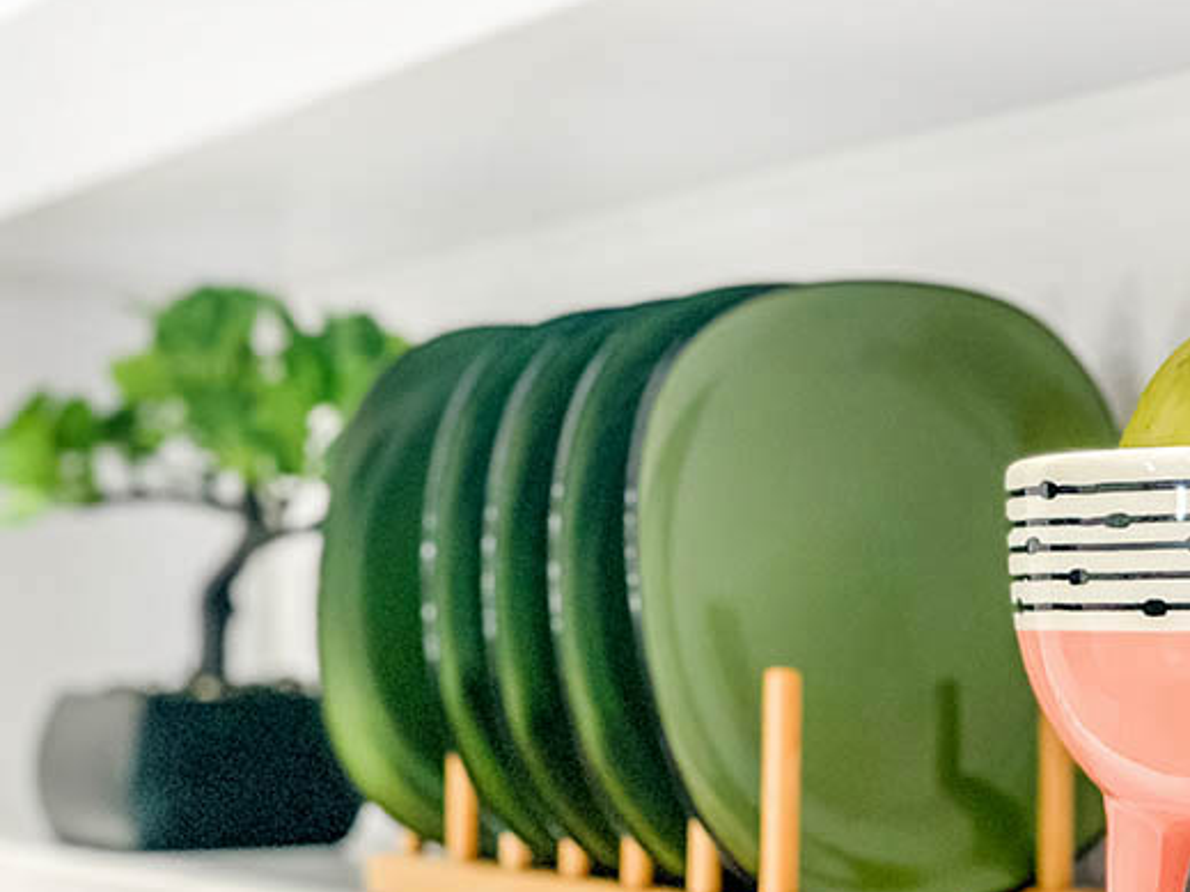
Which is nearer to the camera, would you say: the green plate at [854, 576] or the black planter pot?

the green plate

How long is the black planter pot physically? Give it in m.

0.132 metres

